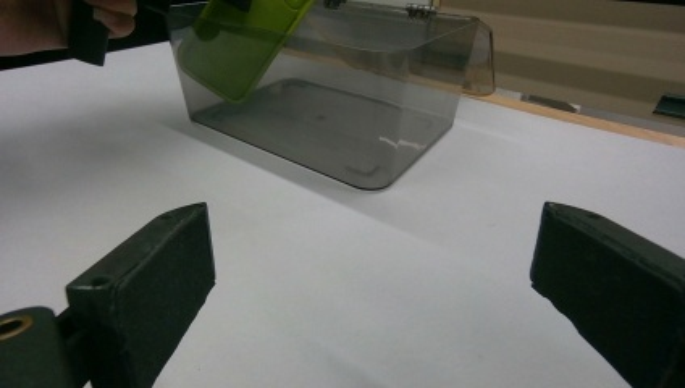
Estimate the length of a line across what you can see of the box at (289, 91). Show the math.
Actual span ≈ 25.3 cm
Edges: (182, 84), (457, 103)
Apparent span = √((457 − 182)² + (103 − 84)²) = 276 px
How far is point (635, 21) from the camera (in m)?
1.050
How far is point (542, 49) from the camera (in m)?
1.237
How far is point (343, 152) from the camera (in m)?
0.249
